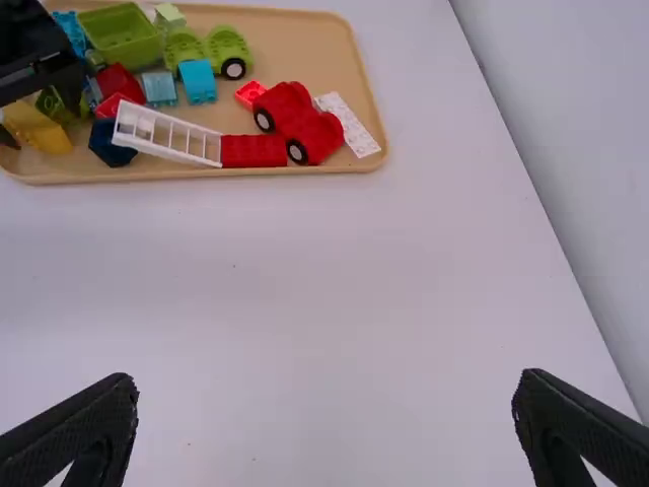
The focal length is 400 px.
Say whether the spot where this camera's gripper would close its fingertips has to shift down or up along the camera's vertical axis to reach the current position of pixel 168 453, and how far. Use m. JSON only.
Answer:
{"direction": "down", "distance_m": 0.111}

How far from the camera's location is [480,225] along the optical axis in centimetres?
42.6

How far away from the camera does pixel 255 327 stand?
333 millimetres

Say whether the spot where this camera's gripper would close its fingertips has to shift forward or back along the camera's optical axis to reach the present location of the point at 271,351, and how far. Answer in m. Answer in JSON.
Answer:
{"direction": "forward", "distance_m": 0.231}

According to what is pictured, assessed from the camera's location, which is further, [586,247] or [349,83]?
[349,83]

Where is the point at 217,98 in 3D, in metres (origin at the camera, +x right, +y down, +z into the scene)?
(-0.120, -0.165, 0.437)

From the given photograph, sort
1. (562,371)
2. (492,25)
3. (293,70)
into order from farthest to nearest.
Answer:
1. (492,25)
2. (293,70)
3. (562,371)

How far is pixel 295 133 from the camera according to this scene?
400 millimetres

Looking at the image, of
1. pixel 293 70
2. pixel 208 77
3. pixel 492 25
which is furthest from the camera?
pixel 492 25

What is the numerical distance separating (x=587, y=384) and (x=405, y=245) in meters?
0.209

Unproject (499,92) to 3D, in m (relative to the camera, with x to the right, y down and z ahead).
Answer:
(0.245, -0.219, 0.557)

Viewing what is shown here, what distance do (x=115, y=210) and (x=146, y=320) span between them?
0.365 ft

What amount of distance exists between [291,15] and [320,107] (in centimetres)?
17.7

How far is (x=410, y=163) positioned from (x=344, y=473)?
0.316 m

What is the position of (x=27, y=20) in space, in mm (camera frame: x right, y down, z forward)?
(-212, -162, 282)

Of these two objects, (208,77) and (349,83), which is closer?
(208,77)

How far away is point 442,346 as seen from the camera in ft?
1.160

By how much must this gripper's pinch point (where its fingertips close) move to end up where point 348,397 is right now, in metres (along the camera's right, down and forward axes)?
(0.017, 0.085, 0.224)

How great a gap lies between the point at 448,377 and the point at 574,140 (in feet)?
1.010

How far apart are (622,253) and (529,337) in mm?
132

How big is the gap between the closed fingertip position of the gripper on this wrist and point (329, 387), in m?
0.238

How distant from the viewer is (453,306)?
0.374 meters

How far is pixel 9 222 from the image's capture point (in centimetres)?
33.9

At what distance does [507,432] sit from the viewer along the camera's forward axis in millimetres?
328

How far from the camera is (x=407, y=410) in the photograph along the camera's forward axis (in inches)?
12.68

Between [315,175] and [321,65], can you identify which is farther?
[321,65]

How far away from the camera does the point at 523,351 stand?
365mm
